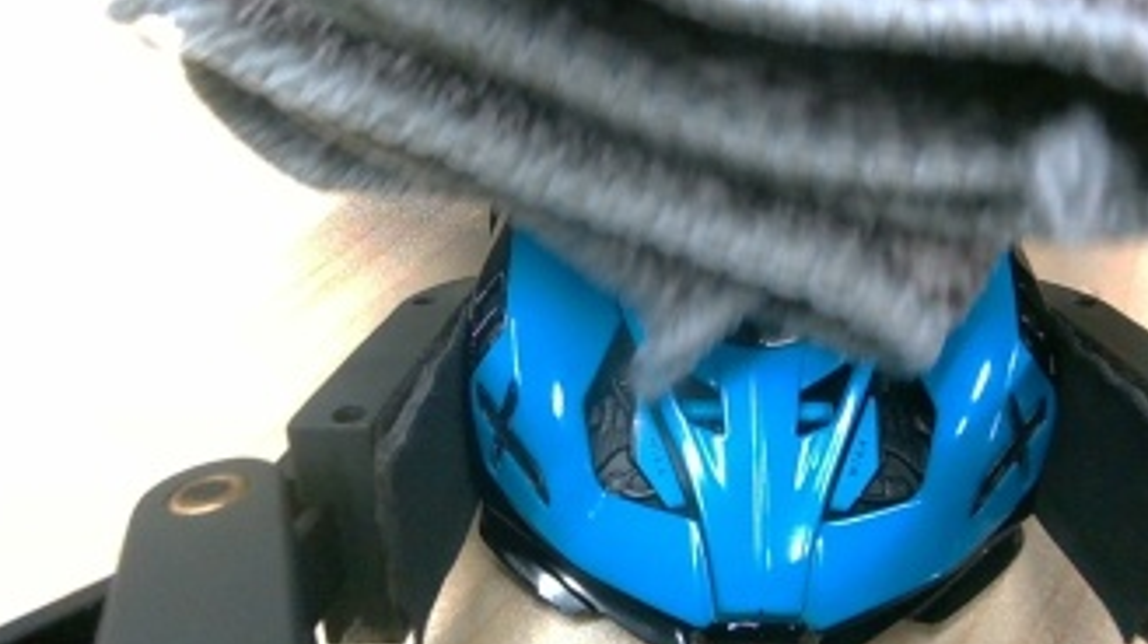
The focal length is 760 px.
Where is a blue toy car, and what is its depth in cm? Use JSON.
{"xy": [778, 509], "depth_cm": 7.1}
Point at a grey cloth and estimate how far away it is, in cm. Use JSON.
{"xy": [796, 78], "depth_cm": 6.6}
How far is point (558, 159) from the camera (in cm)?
7.3
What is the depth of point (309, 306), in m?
0.116
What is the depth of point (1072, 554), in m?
0.076
